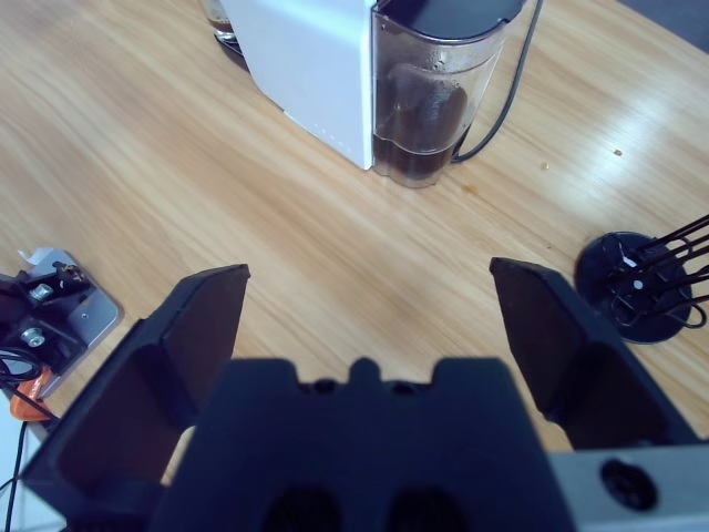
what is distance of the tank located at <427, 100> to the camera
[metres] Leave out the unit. 0.242
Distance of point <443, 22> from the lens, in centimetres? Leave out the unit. 19.7
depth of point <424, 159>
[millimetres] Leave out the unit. 309
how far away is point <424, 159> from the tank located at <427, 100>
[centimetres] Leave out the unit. 7.0
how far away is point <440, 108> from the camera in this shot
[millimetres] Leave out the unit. 249
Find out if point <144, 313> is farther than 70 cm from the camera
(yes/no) No.
